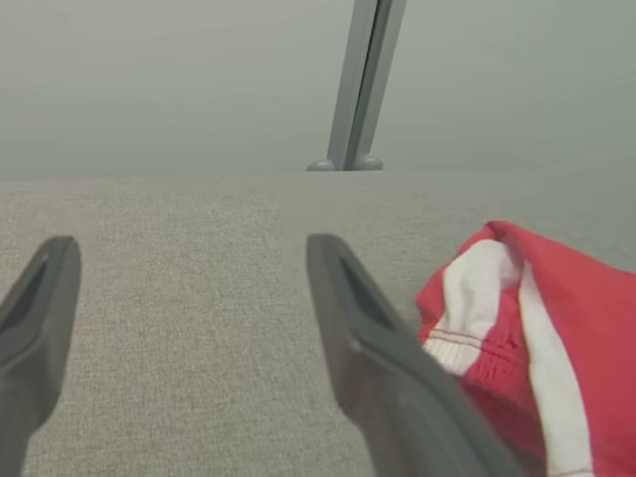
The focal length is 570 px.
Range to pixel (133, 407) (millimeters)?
237 millimeters
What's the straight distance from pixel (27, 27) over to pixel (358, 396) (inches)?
25.6 inches
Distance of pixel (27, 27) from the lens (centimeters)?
58.4 centimeters
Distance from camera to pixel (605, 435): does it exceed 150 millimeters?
yes
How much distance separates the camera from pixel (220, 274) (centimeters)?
32.5 centimeters
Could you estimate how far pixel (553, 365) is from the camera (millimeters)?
226 millimeters
